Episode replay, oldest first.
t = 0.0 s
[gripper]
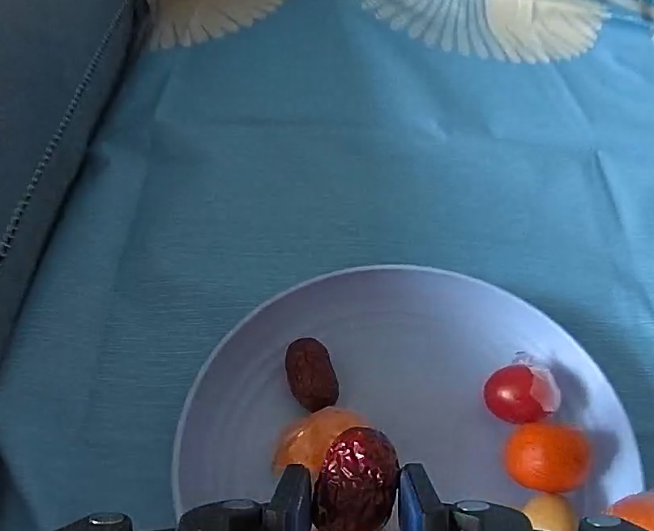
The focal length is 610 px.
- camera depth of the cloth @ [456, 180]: 15 in
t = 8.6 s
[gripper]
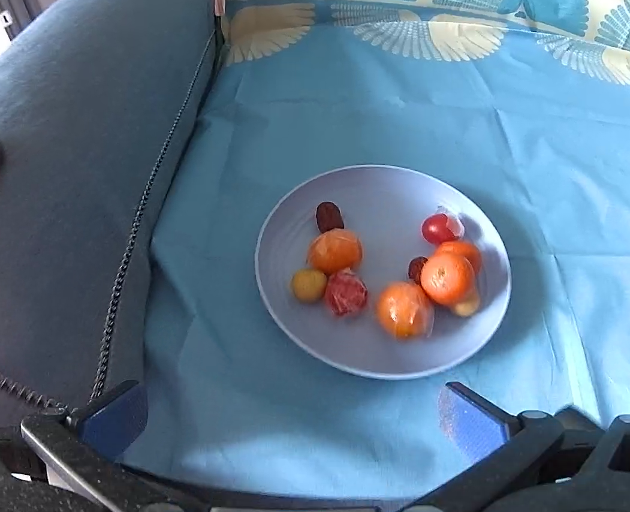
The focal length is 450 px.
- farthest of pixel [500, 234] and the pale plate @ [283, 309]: pixel [500, 234]
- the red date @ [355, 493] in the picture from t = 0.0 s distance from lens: 5 in
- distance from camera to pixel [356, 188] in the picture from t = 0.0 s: 14 in
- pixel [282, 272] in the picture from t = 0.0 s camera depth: 12 in
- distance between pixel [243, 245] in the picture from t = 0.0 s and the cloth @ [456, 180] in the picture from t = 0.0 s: 6 in
